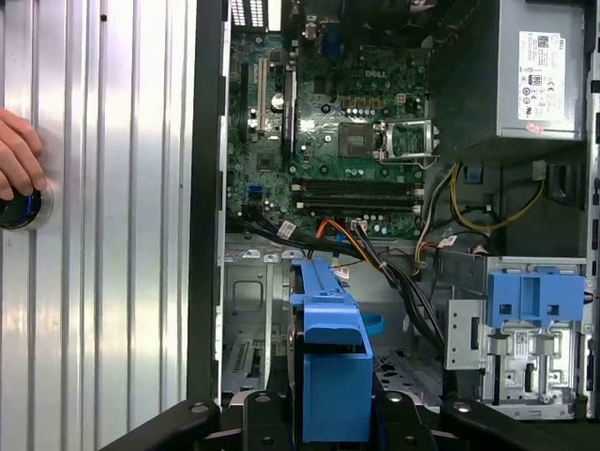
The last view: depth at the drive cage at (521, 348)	32.0 cm
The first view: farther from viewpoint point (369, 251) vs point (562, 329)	Point (369, 251)
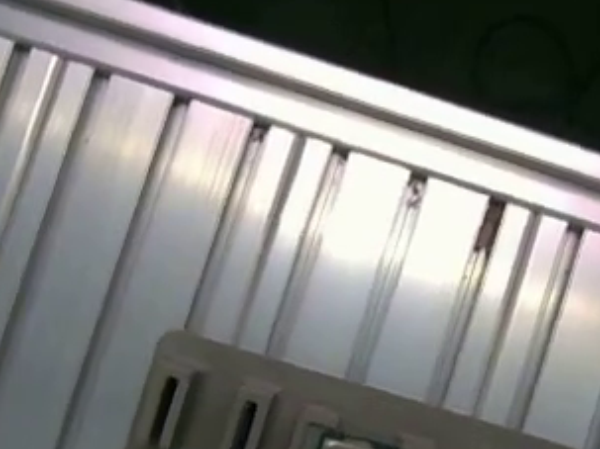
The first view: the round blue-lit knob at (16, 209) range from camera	41.8 cm
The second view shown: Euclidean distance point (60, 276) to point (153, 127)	8.3 cm
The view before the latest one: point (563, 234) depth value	35.4 cm
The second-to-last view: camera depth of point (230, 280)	46.9 cm
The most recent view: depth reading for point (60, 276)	38.5 cm
